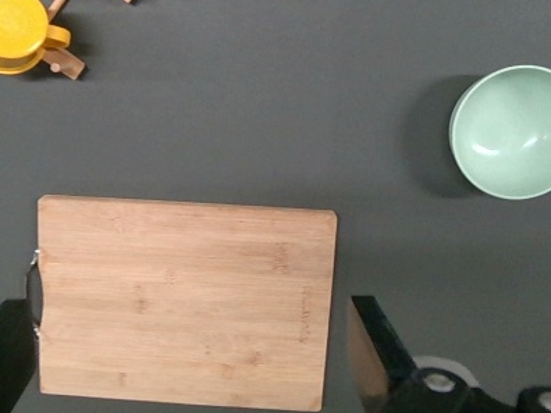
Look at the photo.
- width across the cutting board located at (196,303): 323 millimeters
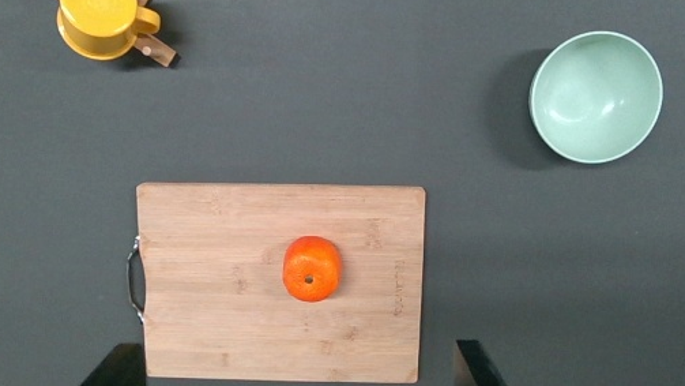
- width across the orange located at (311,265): 61 millimeters
